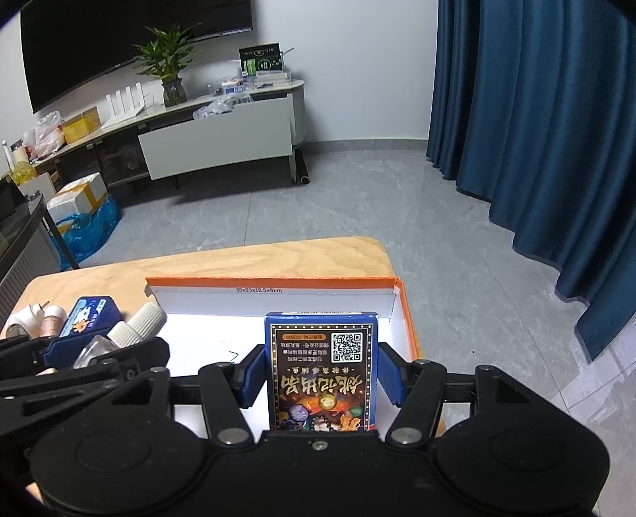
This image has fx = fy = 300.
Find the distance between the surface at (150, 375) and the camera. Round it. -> 8 centimeters
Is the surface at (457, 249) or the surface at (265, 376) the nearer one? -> the surface at (265, 376)
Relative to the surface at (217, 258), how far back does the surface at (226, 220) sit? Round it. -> 73 centimeters
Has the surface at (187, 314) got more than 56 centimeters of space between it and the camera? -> no
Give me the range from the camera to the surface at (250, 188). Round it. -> 121 centimeters
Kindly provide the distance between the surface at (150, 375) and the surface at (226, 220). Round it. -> 103 centimeters
